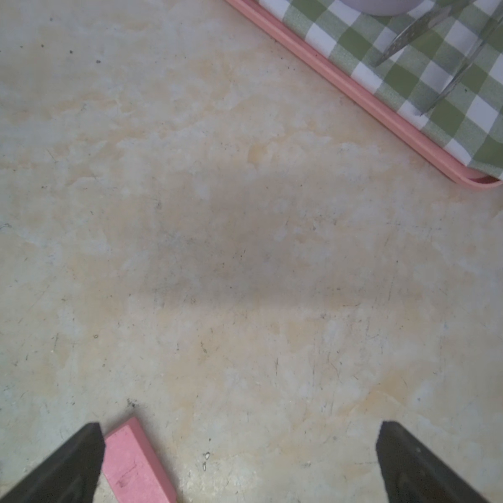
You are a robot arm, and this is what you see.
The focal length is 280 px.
Q1. The pink tray at (456, 172) is the target. How far do I shift sideways and vertically to align, in inches? Roughly is fine. Use signs: + is right and down.
A1. (+7, -2)

Q2. Describe the move, relative to the hand, that would put the fingertips at the pink block at (132, 468). (in inches) Roughly is fine. Positive means right and down and forward.
A2. (-3, +4, +2)

Q3. After a 10 inches push forward along its pointing axis, is the end effector still shy of the pink tray at (456, 172)?
A3. no

